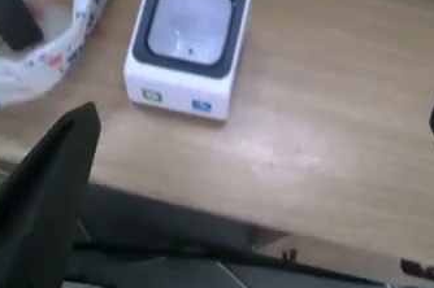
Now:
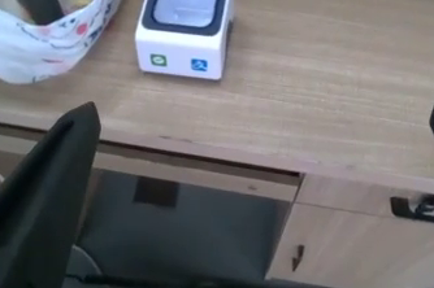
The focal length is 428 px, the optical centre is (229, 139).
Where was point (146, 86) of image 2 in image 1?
[136, 120]
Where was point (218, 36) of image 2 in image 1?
[228, 79]
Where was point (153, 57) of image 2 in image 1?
[146, 92]
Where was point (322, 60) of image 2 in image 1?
[349, 98]
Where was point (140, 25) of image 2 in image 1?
[131, 55]
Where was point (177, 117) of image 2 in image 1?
[171, 167]
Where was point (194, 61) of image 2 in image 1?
[196, 102]
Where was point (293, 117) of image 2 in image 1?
[307, 175]
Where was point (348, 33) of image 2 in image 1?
[383, 62]
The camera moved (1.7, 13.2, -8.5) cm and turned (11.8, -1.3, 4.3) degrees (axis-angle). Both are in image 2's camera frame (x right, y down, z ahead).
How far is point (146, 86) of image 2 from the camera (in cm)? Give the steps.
Match in image 1: (136, 120)
Lens distortion: small
Corrected for the turn = (136, 120) rotated by (-11.8, 1.3, -4.3) degrees = (147, 215)
Shift in y = 215 - 86 = 129 px
Pixels from centre = 215 - 139 = 76 px
Depth = (focal length * move down - pixels from centre * move ahead) / shift = (428 * 13.2 - 76 * (-8.5)) / 129 = (5649.6 - (-646)) / 129 = 6295.6 / 129 = 48.8 cm
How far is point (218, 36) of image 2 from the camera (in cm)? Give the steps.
Match in image 1: (228, 79)
Lens distortion: small
Corrected for the turn = (228, 79) rotated by (-11.8, 1.3, -4.3) degrees = (237, 167)
Shift in y = 167 - 36 = 131 px
Pixels from centre = 167 - 139 = 28 px
Depth = (focal length * move down - pixels from centre * move ahead) / shift = (428 * 13.2 - 28 * (-8.5)) / 131 = (5649.6 - (-238)) / 131 = 5887.6 / 131 = 44.9 cm
